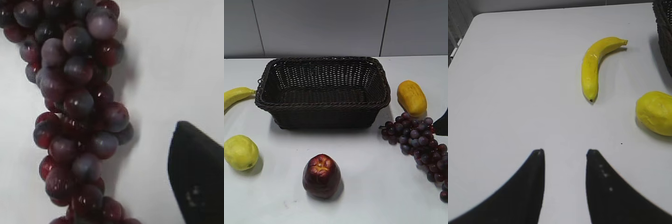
Q: how far ahead of the gripper tips is the grape located at <72, 102> along its axis
Answer in centimetres.
A: roughly 7.3 centimeters
Q: Follow the gripper's pointing line: does it get within 3 centimeters of the grape located at <72, 102>?
A: yep
